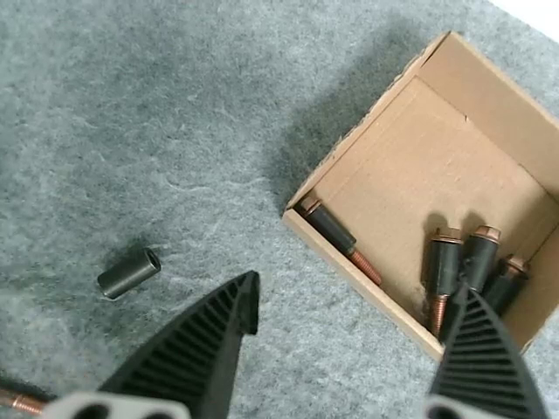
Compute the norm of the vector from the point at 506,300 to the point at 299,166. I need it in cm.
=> 15.9cm
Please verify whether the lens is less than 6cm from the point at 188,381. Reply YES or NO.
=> NO
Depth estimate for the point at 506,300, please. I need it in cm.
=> 25.3cm
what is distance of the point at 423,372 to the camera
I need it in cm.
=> 26.0cm
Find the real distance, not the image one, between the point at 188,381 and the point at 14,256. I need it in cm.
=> 22.5cm
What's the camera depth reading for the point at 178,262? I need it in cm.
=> 25.7cm
